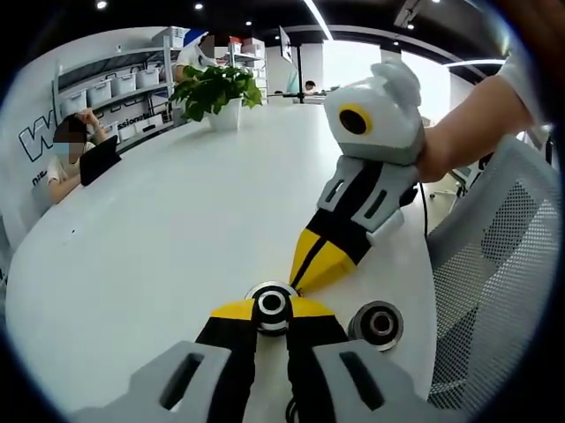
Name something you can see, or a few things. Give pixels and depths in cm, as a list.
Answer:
- metal wheel [271, 304]: 12.5 cm

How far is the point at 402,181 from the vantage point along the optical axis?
0.11 m

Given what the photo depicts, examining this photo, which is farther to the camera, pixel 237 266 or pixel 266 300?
pixel 237 266

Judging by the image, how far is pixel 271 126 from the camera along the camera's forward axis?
664 mm

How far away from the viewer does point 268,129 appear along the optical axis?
0.62 m

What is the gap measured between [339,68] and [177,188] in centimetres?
536.2

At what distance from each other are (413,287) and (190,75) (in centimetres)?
87.8

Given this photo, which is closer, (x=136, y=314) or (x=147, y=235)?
(x=136, y=314)

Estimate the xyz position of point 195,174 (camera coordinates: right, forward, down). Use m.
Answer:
(-0.173, 0.348, -0.082)

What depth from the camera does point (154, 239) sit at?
8.02 inches

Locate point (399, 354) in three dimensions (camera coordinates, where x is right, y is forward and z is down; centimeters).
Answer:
(9.2, 9.1, 10.8)

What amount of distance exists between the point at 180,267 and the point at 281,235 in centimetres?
11.5

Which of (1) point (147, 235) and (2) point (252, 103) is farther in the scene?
(2) point (252, 103)

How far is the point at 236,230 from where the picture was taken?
0.21 meters

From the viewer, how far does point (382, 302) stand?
0.12 metres

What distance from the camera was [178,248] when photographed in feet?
0.63

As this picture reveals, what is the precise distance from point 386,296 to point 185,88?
78.9cm

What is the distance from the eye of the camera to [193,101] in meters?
0.56
